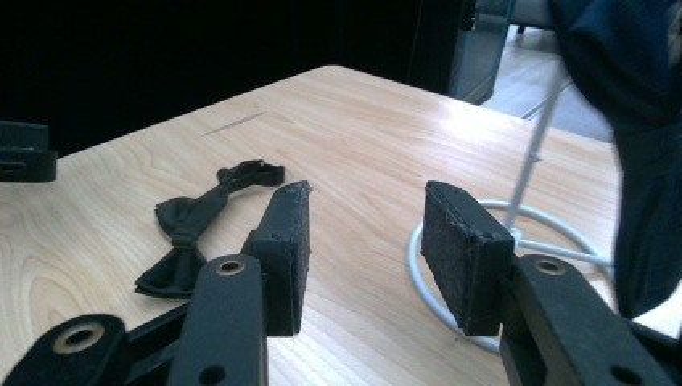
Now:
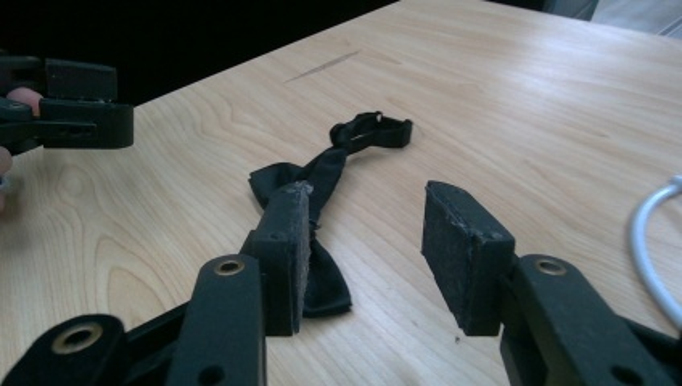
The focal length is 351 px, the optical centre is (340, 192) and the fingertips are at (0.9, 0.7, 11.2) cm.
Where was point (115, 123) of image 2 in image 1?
[41, 162]
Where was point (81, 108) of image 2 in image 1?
[13, 152]
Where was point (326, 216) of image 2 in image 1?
[211, 235]
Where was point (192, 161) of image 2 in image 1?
[112, 198]
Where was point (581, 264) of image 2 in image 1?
[378, 258]
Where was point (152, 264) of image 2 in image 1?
[70, 274]
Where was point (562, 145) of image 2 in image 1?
[389, 182]
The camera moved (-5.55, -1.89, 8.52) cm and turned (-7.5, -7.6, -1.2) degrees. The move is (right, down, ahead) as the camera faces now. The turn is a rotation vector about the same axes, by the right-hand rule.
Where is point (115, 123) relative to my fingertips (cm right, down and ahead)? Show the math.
In image 1: (41, 162)
Lens distortion: small
Without the rotation = (41, 162) rotated by (7.5, 7.6, 1.2) degrees = (110, 115)
Disparity in y = 115 - 123 = -8 px, too small to triangulate
Depth ≈ 18.0 cm
Right of the camera ≈ -11.7 cm
Down from the camera ≈ -3.6 cm
Offset = (right, down, depth) - fingertips = (-11.7, -3.6, 18.0) - (0.9, 0.7, 11.2) = (-12.6, -4.3, 6.8) cm
Would the fingertips close on that exact spot? no
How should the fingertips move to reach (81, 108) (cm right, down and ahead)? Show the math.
In image 1: (13, 152)
Lens distortion: small, but the point shifts too little to triangulate reliably
Depth ≈ 17.0 cm
Right of the camera ≈ -12.7 cm
Down from the camera ≈ -4.1 cm
Offset = (right, down, depth) - fingertips = (-12.7, -4.1, 17.0) - (0.9, 0.7, 11.2) = (-13.6, -4.8, 5.8) cm
Would the fingertips close on that exact spot? no
